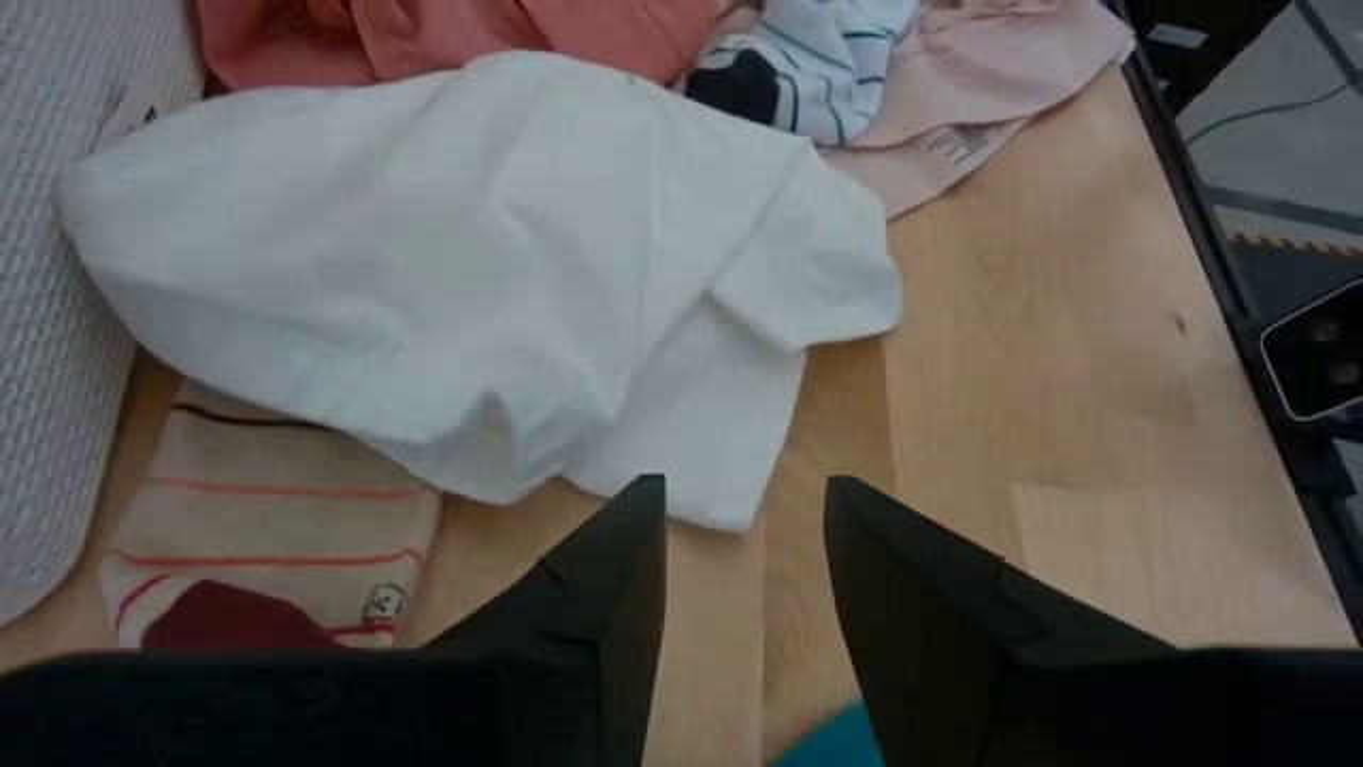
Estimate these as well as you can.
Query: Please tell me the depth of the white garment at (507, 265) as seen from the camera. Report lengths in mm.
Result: 182 mm
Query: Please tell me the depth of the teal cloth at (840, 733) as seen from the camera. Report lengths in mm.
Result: 178 mm
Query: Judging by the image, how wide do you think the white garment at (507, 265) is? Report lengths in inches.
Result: 7.7 in
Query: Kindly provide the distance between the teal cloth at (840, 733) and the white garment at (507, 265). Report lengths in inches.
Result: 5.9 in
